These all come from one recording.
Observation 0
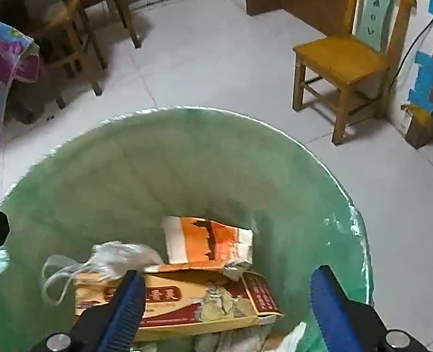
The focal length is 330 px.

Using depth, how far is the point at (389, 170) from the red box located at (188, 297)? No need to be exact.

97 centimetres

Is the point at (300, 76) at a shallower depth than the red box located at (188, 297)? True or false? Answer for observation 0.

false

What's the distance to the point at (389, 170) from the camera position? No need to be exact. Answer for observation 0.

99 centimetres

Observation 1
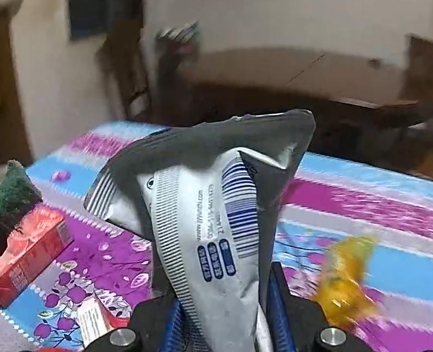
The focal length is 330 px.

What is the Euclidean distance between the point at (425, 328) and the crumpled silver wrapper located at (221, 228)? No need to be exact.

30 centimetres

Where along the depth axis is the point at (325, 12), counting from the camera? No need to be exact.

182 centimetres

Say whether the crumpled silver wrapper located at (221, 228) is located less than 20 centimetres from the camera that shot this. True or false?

true

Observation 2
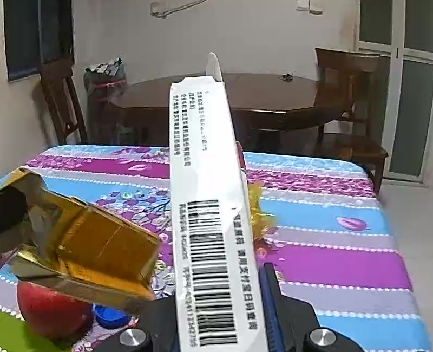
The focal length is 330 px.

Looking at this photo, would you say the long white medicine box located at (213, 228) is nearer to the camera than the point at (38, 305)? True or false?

true

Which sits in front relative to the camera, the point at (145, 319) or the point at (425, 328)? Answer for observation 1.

the point at (145, 319)

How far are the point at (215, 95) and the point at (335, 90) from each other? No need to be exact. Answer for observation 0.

48 centimetres

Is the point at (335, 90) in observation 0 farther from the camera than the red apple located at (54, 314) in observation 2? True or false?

true

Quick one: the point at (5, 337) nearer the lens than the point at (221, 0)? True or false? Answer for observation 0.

true

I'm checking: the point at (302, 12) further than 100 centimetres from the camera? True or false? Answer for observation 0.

true

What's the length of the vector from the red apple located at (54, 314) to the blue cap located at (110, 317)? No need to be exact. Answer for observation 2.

6 centimetres

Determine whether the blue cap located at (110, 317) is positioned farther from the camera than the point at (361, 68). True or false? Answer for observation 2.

false

